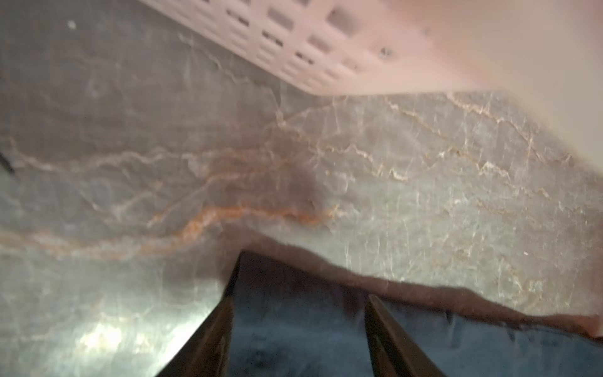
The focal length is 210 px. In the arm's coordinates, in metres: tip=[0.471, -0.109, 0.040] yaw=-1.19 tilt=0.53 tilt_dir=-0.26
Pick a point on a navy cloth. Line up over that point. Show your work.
Navy cloth: pixel (300, 297)
Going straight down, the gripper lands at: (281, 280)
Offset right in the image ~ 0.011 m
Offset up in the image ~ -0.011 m
Image right, in the arm's axes = (cos(yaw), sin(yaw)) = (cos(-1.19), sin(-1.19)) = (0.372, -0.928)
Image up, in the arm's axes = (-sin(yaw), cos(yaw)) = (0.928, 0.372)
Move = offset right * image right + offset up * image up = 0.011 * (0.372, -0.928) + (-0.011) * (0.928, 0.372) = (-0.006, -0.014) m
Target = tip + move = (0.471, -0.109) + (-0.006, -0.014) = (0.465, -0.123) m
Length of the move = sqrt((-0.006)**2 + (-0.014)**2) = 0.015 m
Already lined up (within 0.02 m)? 0.015 < 0.02, so yes
